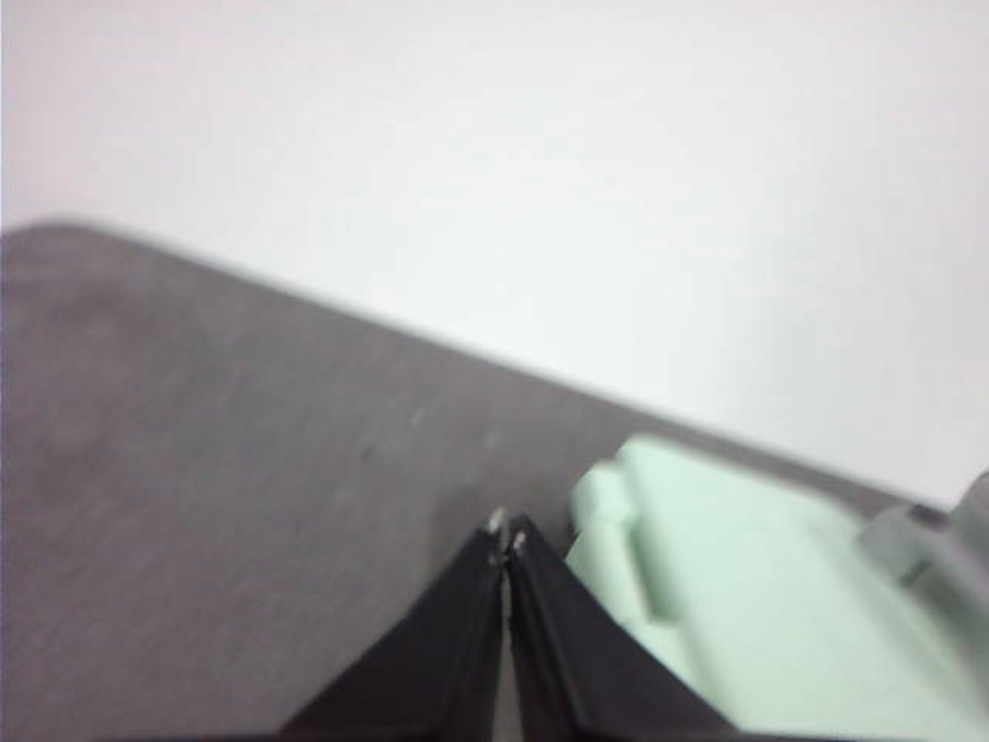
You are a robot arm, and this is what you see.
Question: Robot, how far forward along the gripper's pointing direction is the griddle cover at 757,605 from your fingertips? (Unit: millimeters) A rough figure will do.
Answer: approximately 145 mm

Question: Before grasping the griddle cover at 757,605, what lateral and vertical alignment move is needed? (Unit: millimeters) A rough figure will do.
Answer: 108 mm to the right, 130 mm down

